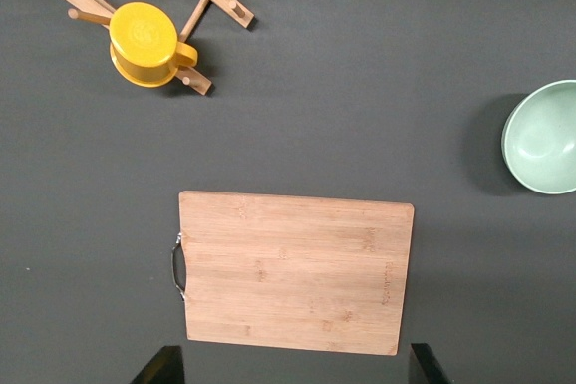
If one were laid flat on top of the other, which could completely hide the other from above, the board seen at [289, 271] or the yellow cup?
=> the board
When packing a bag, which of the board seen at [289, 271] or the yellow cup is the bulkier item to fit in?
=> the board
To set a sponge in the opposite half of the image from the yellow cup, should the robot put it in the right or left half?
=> right
